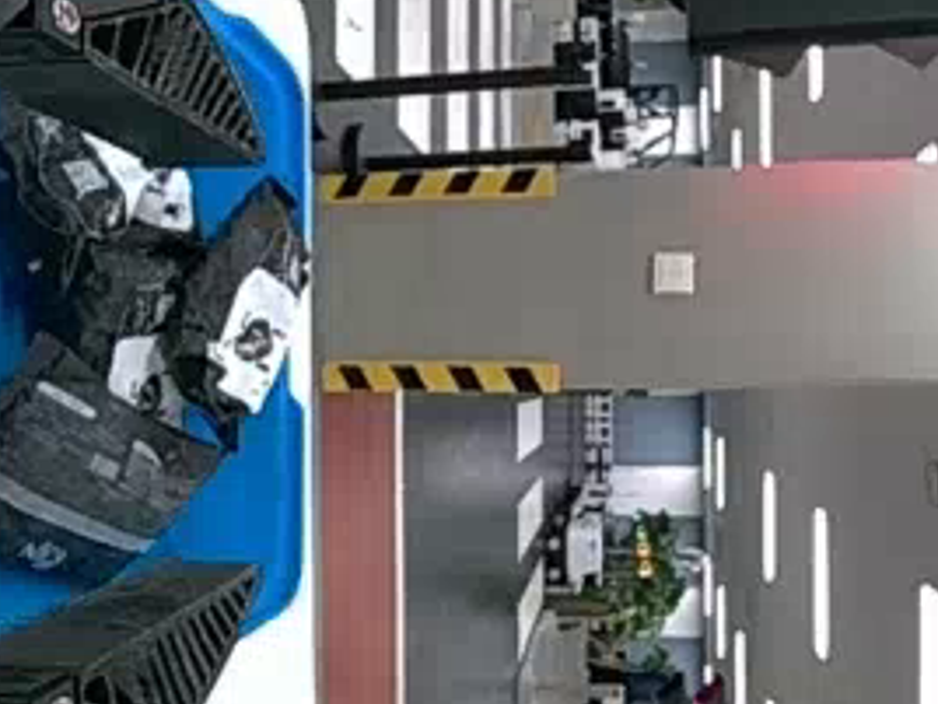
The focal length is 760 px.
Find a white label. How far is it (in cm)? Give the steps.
Position in the image: (246, 355)
Edges: (228, 394), (282, 285)
Size in the image = sqrt((282 - 228)^2 + (394 - 285)^2) = 122 px
True size ≈ 6.6 cm
Depth = focal length * true size / size in the image = 760 * 6.6 / 122 = 41.1 cm
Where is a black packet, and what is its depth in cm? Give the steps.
Position in the image: (92, 474)
Edges: (16, 561), (122, 405)
Size in the image = sqrt((122 - 16)^2 + (561 - 405)^2) = 189 px
True size ≈ 7.5 cm
Depth = focal length * true size / size in the image = 760 * 7.5 / 189 = 30.2 cm
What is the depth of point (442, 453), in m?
4.31
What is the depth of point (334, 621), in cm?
272.8
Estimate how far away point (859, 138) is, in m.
5.30
